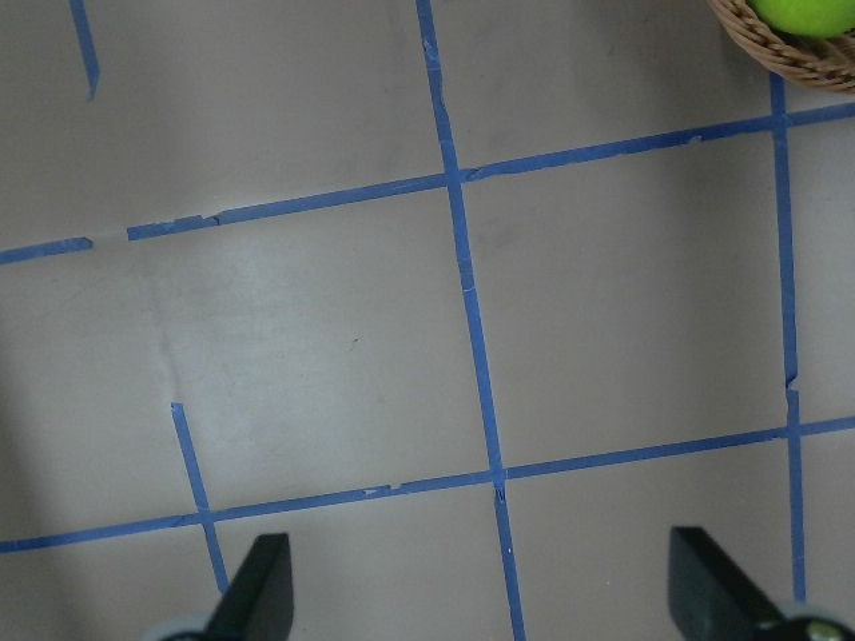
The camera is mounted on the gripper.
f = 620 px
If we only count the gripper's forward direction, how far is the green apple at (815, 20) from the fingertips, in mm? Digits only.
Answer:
230
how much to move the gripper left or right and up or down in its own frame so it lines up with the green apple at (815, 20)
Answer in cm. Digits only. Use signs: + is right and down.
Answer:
(+21.5, -21.1)
